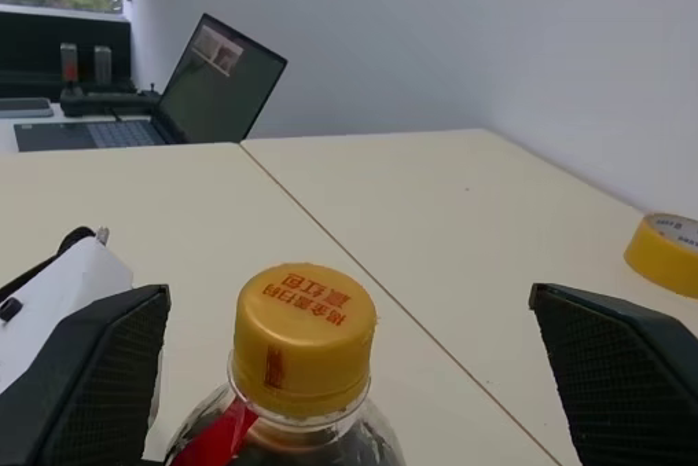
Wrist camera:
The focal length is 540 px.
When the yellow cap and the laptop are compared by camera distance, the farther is the laptop.
